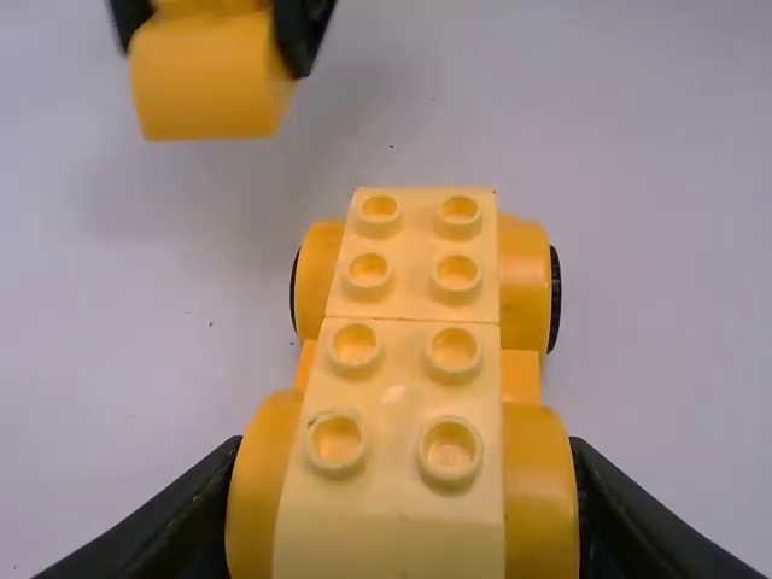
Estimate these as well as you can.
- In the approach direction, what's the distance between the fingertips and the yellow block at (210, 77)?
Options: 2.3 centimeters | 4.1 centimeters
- 4.1 centimeters
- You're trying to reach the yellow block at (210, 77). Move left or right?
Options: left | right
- left
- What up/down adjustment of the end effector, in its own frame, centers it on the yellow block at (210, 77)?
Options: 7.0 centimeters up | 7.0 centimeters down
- 7.0 centimeters up
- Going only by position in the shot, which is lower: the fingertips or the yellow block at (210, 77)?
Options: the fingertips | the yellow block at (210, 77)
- the fingertips
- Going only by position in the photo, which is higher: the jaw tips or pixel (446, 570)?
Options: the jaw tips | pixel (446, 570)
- the jaw tips
